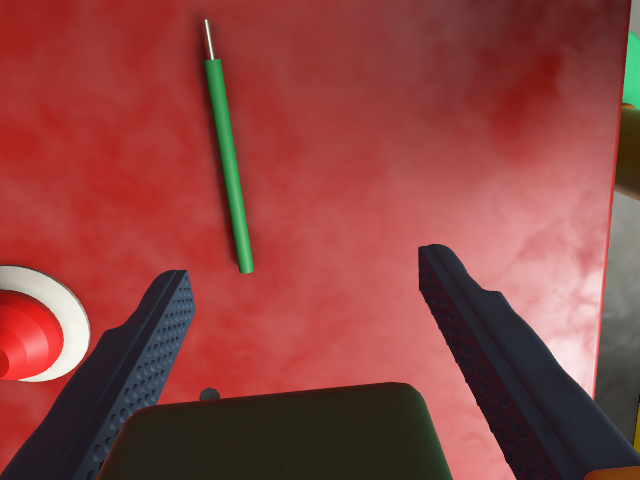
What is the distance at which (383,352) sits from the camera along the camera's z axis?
16.54 inches

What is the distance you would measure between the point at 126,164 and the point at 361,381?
0.273 metres

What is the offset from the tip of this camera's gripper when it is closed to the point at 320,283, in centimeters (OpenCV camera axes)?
(0.6, 2.3, 22.6)

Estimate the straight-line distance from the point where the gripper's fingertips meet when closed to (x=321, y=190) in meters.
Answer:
0.205

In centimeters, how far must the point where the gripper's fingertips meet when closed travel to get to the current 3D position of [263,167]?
20.6

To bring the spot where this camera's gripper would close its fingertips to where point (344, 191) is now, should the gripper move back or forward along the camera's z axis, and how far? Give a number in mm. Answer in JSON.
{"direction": "forward", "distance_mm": 199}

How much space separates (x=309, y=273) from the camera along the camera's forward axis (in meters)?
0.391

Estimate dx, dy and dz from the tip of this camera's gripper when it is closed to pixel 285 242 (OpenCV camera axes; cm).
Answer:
(-2.3, -1.2, 21.2)

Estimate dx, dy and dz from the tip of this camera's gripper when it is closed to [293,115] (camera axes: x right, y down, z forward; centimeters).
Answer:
(-1.4, -10.5, 17.7)

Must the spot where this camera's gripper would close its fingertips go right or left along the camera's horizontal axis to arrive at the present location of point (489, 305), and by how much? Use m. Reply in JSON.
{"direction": "right", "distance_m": 0.049}

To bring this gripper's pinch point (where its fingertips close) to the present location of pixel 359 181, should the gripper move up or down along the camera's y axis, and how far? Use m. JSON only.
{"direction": "up", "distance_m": 0.059}

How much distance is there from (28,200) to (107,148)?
0.077 metres

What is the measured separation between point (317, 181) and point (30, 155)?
0.214 metres

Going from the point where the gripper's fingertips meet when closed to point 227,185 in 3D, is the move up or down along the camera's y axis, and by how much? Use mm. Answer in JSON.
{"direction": "up", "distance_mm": 54}

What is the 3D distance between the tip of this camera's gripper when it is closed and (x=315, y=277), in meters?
0.225

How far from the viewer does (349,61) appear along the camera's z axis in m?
0.333

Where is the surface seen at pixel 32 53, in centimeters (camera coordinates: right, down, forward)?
(-19.9, -12.9, 32.5)

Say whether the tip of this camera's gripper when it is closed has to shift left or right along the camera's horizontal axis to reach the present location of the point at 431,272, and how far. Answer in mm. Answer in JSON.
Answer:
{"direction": "right", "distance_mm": 40}

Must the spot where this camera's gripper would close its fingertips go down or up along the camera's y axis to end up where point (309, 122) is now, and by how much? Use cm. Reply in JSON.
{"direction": "up", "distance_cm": 10.0}

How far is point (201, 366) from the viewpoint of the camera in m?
0.420
